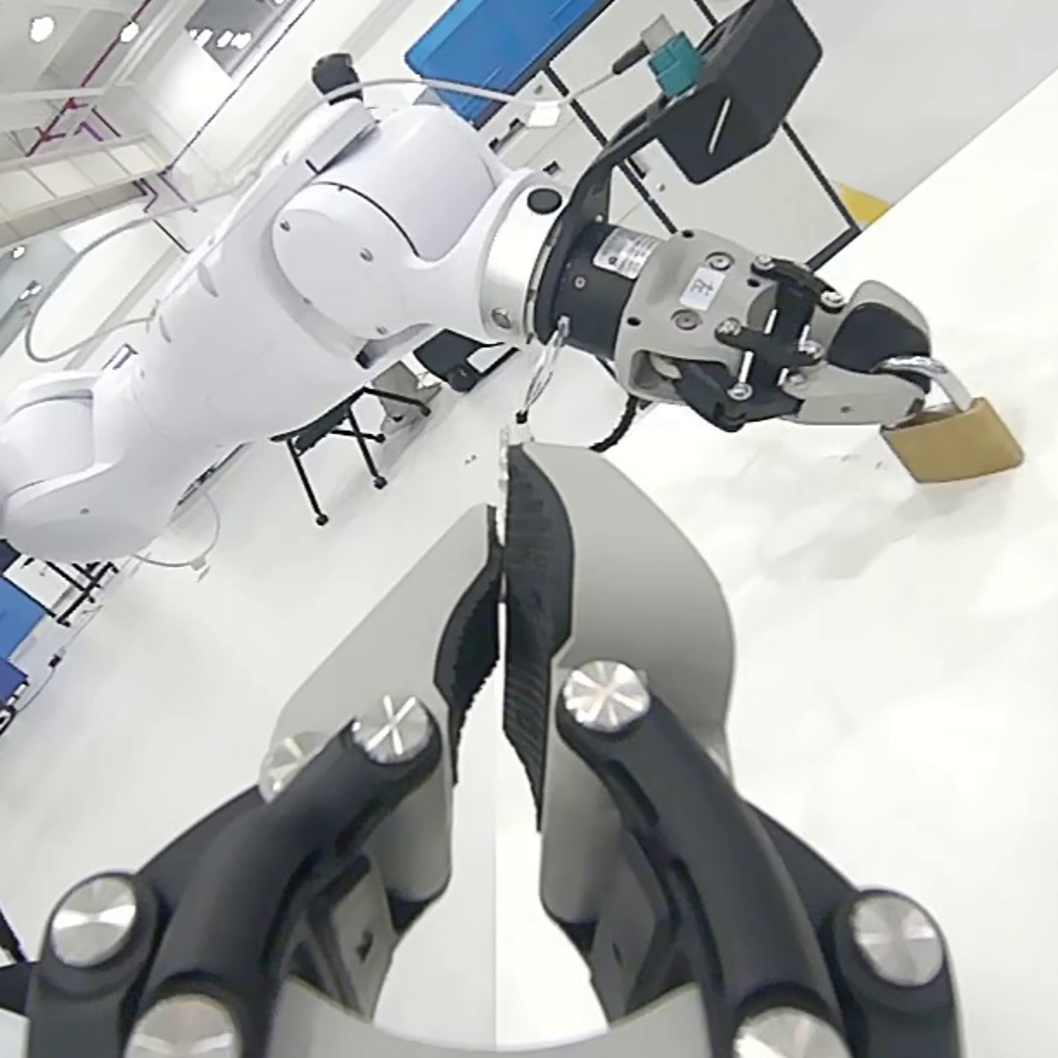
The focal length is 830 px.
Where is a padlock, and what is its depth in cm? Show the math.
Position in the image: (949, 445)
Endpoints: (896, 454), (970, 400)
Size in the image = √((970 − 896)² + (454 − 400)²) = 92 px
True size ≈ 3.4 cm
Depth = focal length × true size ÷ size in the image = 830 × 3.4 ÷ 92 = 30.7 cm
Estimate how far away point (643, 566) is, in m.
0.098
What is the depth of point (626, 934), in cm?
8.0
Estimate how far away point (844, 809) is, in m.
0.279
